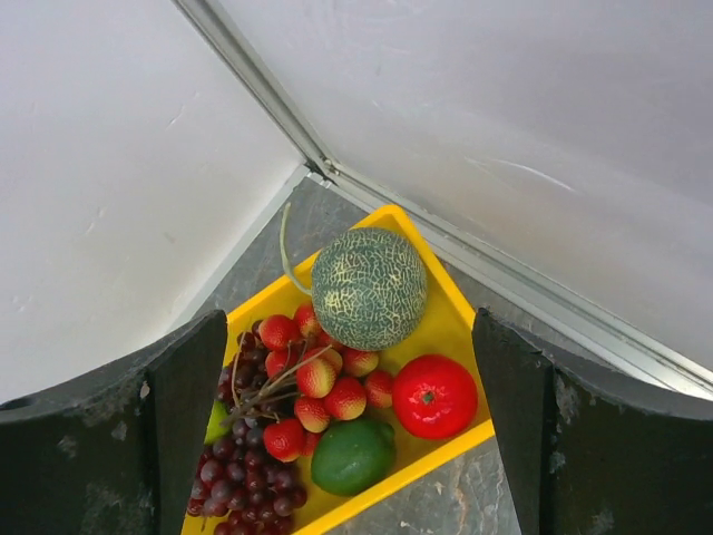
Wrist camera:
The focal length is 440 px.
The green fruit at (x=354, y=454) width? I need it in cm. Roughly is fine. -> 8cm
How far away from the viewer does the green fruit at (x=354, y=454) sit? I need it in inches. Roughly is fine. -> 15in
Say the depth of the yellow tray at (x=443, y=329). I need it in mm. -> 453mm
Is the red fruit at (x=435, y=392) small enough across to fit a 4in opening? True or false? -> true
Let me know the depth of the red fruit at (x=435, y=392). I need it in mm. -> 368mm
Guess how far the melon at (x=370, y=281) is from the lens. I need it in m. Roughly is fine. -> 0.38m
